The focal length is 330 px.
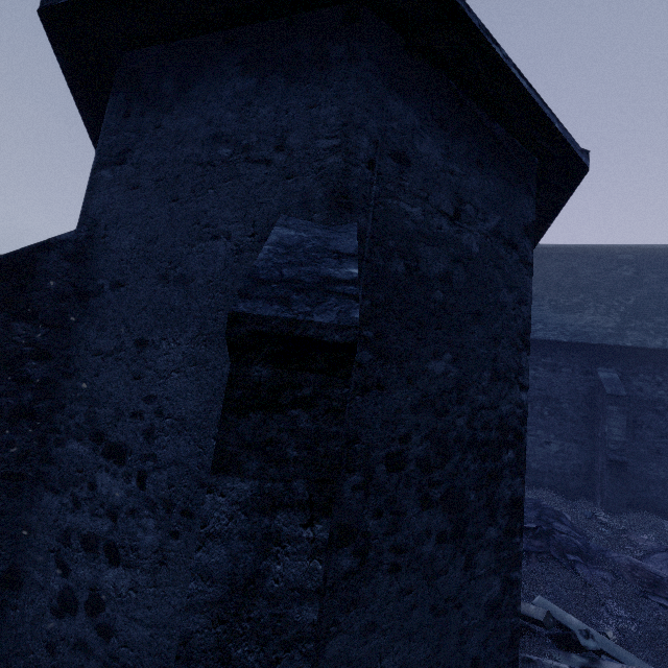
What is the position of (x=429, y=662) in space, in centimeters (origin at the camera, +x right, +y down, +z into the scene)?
(90, 309, 315)

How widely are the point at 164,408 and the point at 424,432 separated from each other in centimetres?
243

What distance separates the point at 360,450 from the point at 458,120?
3.84m

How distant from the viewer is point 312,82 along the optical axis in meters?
3.14

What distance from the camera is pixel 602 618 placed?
20.1 ft

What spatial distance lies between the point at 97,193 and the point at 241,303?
318 cm

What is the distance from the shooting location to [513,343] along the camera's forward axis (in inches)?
167

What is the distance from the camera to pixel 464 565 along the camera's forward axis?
11.5 ft

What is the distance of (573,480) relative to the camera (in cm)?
1419

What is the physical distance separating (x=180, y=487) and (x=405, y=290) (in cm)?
265

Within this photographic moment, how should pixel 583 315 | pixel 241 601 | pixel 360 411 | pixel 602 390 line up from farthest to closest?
pixel 583 315 → pixel 602 390 → pixel 360 411 → pixel 241 601

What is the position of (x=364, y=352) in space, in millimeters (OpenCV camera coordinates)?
(271, 161, 2943)

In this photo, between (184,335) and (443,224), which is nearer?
(184,335)

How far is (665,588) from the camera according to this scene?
288 inches

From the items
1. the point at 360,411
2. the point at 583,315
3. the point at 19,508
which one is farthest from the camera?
the point at 583,315

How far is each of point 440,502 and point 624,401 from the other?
14633mm

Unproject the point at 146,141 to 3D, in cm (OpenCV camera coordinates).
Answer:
(-204, -209, 363)

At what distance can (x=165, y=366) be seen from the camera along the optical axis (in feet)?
9.95

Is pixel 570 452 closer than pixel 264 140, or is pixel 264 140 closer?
pixel 264 140

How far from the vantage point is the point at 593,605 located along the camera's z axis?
6207mm

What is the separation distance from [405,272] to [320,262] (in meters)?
1.29

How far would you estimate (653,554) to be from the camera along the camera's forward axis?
880 centimetres

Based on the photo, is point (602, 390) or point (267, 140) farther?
point (602, 390)
